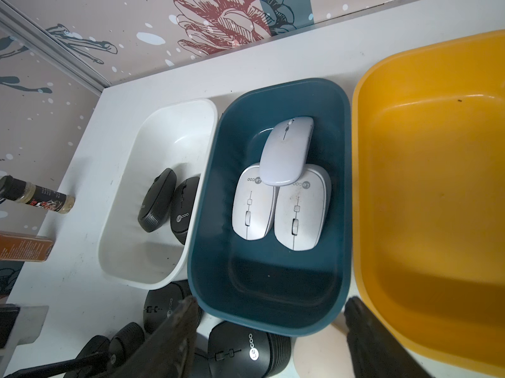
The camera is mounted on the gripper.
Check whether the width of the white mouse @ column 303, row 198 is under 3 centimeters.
no

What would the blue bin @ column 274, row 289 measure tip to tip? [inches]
9.7 inches, roughly.

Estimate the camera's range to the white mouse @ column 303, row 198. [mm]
That's 237 millimeters.

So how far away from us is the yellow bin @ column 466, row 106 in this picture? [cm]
Somewhere near 23.3 centimeters.

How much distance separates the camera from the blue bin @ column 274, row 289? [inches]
Roughly 9.6 inches.

